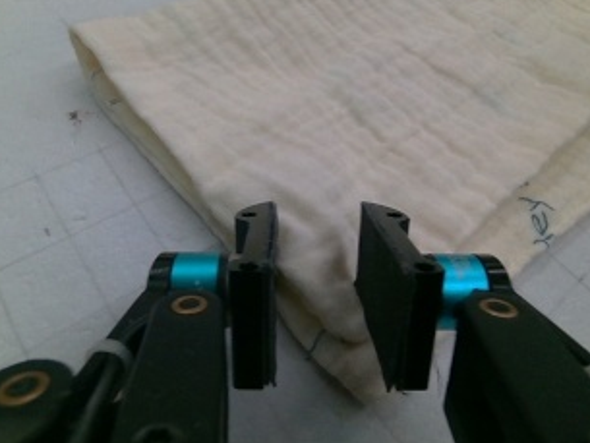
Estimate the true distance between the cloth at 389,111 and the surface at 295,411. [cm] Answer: 11.4
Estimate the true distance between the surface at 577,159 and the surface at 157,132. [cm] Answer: 15.6
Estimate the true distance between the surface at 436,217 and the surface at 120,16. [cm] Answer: 13.4
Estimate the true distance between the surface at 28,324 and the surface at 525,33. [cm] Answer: 23.9
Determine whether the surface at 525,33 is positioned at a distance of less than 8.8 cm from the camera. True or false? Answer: False.
